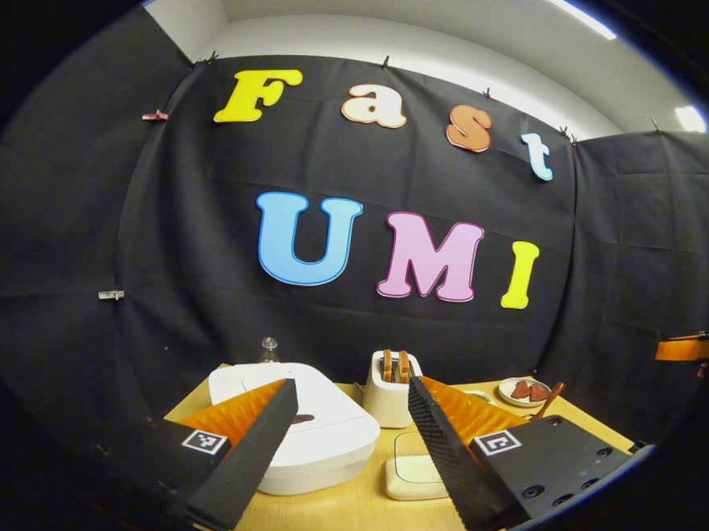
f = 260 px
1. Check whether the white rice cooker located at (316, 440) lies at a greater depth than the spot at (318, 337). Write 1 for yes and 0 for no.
0
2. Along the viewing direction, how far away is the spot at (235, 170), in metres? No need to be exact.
0.73 metres
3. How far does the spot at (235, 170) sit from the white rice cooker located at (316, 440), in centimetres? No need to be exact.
84 centimetres
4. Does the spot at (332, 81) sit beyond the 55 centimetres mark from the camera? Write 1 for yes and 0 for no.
1
